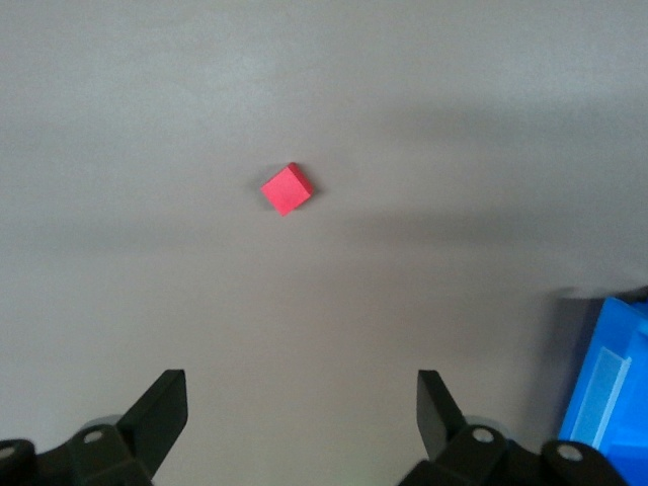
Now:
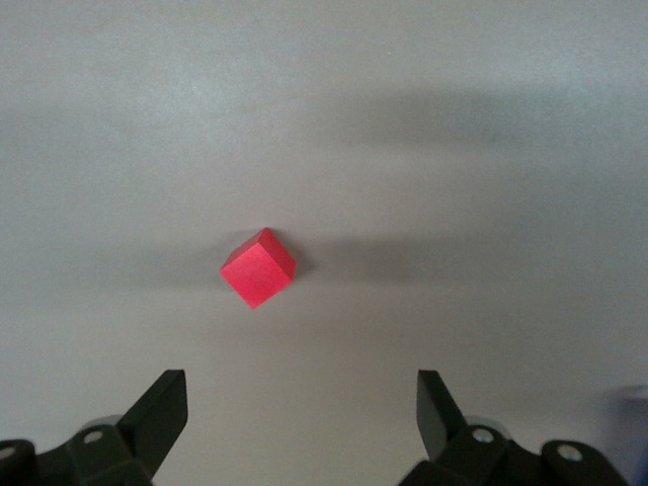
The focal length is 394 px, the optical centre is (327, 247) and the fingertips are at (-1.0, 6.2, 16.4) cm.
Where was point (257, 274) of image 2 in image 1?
[287, 189]
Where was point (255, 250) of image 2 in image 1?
[284, 175]
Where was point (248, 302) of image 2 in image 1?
[279, 210]
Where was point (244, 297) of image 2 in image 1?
[275, 206]
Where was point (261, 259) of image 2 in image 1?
[289, 182]
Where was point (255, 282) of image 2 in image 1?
[284, 197]
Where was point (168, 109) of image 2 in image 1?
[225, 76]
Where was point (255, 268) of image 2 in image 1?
[286, 185]
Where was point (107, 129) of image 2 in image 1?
[184, 91]
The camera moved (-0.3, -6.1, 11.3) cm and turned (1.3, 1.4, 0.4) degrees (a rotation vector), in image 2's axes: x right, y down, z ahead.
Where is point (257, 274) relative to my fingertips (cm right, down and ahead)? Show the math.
Match in image 1: (287, 189)
Lens distortion: small
Corrected for the turn = (287, 189) rotated by (-1.3, -1.4, -0.4) degrees = (277, 198)
Shift in y = 198 - 274 = -76 px
Pixels from centre = 198 - 247 = -49 px
Depth = (focal length * move down - pixels from centre * move ahead) / shift = (394 * (-6.1) - (-49) * 11.3) / (-76) = (-2403.4 - (-553.7)) / (-76) = -1849.7 / (-76) = 24.3 cm
Right of the camera = (x - centre x) * depth / focal length = (257 - 327) * 24.3 / 394 = -4.3 cm
Down from the camera = (y - centre y) * depth / focal length = (274 - 247) * 24.3 / 394 = 1.7 cm
Offset = (right, down, depth) - fingertips = (-4.3, 1.7, 24.3) - (-1.0, 6.2, 16.4) = (-3.3, -4.5, 7.9) cm
If I closed now, would that point be between the fingertips? no
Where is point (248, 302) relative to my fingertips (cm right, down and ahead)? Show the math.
Match in image 1: (279, 210)
Lens distortion: small
Corrected for the turn = (279, 210) rotated by (-1.3, -1.4, -0.4) degrees = (269, 219)
Shift in y = 219 - 302 = -83 px
Pixels from centre = 219 - 247 = -28 px
Depth = (focal length * move down - pixels from centre * move ahead) / shift = (394 * (-6.1) - (-28) * 11.3) / (-83) = (-2403.4 - (-316.4)) / (-83) = -2087 / (-83) = 25.1 cm
Right of the camera = (x - centre x) * depth / focal length = (248 - 327) * 25.1 / 394 = -5.0 cm
Down from the camera = (y - centre y) * depth / focal length = (302 - 247) * 25.1 / 394 = 3.5 cm
Offset = (right, down, depth) - fingertips = (-5.0, 3.5, 25.1) - (-1.0, 6.2, 16.4) = (-4.0, -2.7, 8.7) cm
If I closed now, would that point be between the fingertips? no
